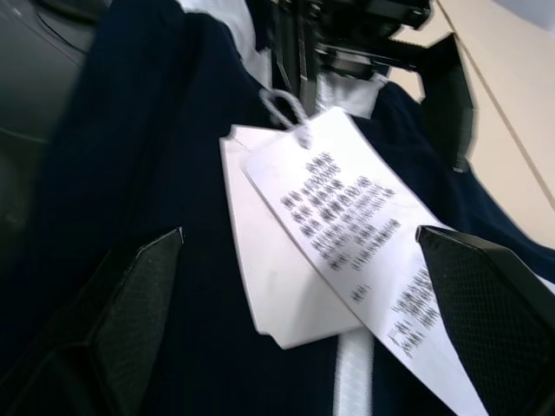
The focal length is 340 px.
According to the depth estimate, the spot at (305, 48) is 0.133 metres from the camera.
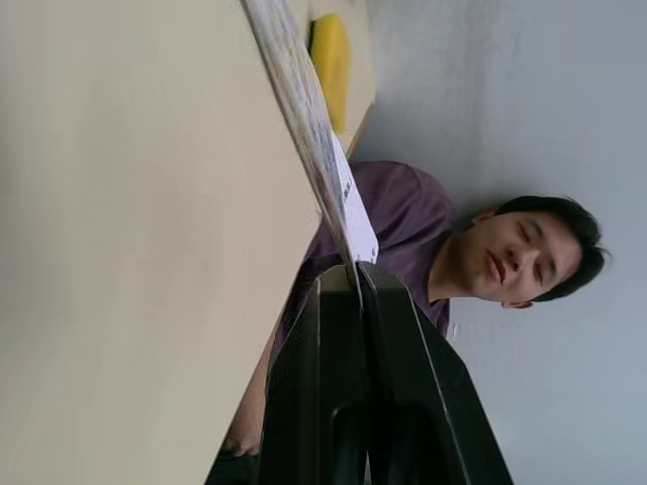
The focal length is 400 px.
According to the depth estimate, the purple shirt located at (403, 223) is 0.751 metres from the camera.
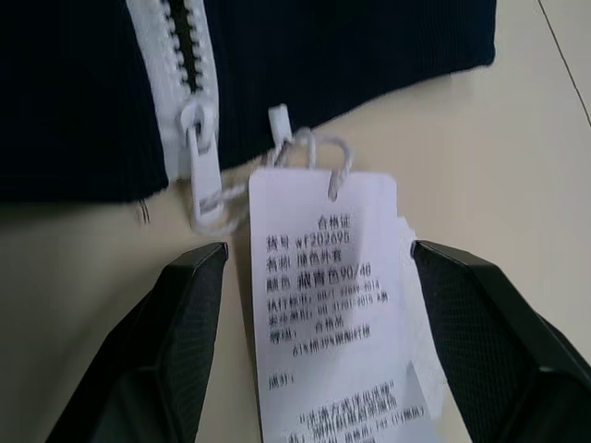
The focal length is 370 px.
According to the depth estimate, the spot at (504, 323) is 0.062 metres from the camera.
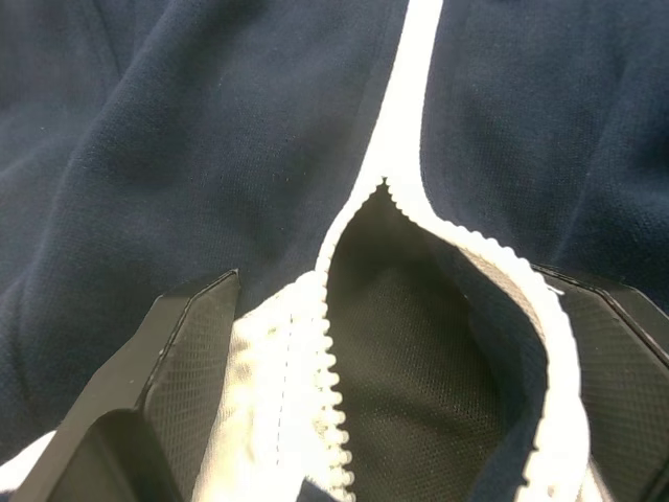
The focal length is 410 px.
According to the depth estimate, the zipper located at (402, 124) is 0.100 metres from the camera.
